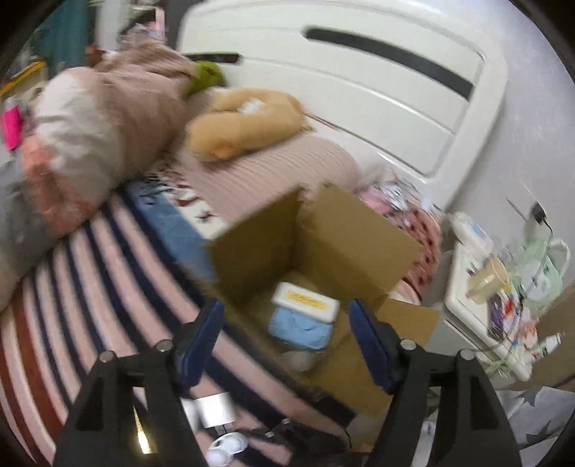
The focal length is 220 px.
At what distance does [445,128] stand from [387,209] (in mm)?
293

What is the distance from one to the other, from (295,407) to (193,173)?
51.5 centimetres

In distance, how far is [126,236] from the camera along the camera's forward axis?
375 millimetres

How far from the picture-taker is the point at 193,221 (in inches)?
16.60

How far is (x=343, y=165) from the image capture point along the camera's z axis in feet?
1.436

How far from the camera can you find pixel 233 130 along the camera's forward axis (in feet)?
1.310

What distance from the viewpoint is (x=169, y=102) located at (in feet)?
1.288

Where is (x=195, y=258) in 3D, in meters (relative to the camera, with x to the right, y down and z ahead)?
(-0.162, 0.028, 0.371)

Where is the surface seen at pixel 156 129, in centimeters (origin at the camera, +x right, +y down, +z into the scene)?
(-31.5, -27.3, 41.3)

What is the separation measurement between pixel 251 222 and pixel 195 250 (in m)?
0.219

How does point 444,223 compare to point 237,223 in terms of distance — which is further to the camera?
point 444,223

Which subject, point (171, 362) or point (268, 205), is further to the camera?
point (268, 205)

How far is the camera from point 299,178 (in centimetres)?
39.9

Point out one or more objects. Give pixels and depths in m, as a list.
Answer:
- cardboard box (323, 237): 0.276 m

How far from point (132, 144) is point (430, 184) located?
0.774 metres

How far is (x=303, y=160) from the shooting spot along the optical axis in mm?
427

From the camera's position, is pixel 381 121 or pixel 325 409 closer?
pixel 325 409

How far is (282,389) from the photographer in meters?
0.256
